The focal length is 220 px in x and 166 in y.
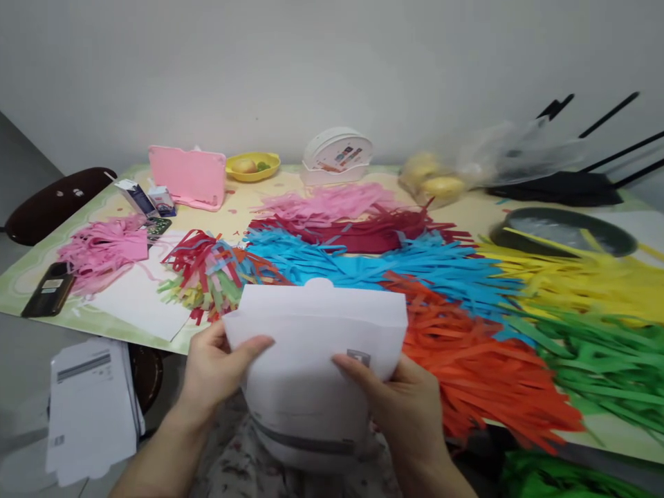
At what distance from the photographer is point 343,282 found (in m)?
0.48

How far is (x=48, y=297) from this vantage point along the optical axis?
25.3 centimetres

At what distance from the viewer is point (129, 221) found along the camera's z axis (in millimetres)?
432

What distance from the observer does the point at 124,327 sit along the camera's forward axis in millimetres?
285

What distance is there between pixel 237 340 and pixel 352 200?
1.824 feet

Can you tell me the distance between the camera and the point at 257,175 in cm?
67.6

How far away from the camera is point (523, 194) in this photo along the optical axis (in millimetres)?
889

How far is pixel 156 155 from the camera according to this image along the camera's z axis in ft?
1.54

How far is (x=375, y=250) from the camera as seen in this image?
0.57m

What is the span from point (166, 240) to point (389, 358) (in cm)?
50.4

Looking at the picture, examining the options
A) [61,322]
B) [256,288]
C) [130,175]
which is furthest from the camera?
[130,175]

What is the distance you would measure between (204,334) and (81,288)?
0.39 meters

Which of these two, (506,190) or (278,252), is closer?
(278,252)

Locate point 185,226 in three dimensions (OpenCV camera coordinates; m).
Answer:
(-0.368, -0.083, 0.500)

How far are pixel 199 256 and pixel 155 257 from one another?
0.549 ft

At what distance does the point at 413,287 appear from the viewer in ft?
1.56

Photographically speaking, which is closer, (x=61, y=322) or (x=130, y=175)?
(x=61, y=322)

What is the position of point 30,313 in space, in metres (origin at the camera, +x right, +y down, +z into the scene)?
(-0.553, 0.173, 0.227)

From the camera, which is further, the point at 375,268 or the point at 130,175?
the point at 130,175

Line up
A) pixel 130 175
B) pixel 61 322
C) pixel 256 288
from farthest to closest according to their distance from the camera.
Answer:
pixel 130 175 > pixel 61 322 > pixel 256 288

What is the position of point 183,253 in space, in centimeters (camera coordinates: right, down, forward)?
(-24.7, 0.9, 32.7)

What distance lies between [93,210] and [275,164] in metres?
0.62

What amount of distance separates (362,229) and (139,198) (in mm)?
562
